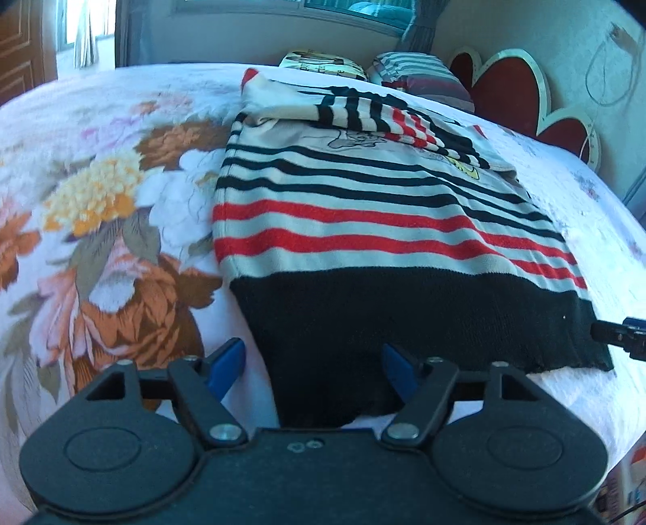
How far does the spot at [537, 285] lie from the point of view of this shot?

From the viewpoint of this photo, the spot at [537, 285] is 23.3 centimeters away.

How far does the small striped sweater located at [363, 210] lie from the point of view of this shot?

From the viewpoint of this photo, the small striped sweater located at [363, 210] is 24.5 centimeters away.

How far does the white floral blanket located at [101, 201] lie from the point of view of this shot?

From the viewpoint of this photo, the white floral blanket located at [101, 201] is 19.4 centimeters away.

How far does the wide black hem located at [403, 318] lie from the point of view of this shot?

From the viewpoint of this photo, the wide black hem located at [403, 318] is 17.4 centimeters away.

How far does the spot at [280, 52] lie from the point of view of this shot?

From the viewpoint of this photo, the spot at [280, 52] is 156.4 centimeters away.

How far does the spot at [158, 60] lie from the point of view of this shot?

From the viewpoint of this photo, the spot at [158, 60] is 143.1 centimeters away.

